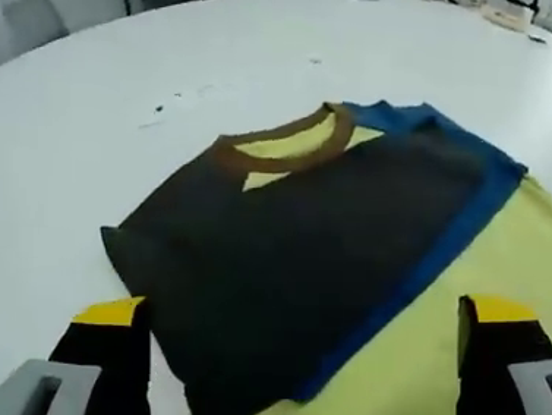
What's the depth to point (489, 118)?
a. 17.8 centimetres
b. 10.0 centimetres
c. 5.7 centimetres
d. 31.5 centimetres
d. 31.5 centimetres
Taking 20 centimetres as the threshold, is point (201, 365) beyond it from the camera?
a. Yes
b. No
b. No
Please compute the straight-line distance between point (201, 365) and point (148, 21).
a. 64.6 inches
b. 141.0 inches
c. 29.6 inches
c. 29.6 inches
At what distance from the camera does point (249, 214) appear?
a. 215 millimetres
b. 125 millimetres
a. 215 millimetres
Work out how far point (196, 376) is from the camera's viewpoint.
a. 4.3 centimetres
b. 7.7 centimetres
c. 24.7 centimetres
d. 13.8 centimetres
d. 13.8 centimetres
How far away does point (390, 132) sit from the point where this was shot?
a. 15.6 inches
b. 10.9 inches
b. 10.9 inches
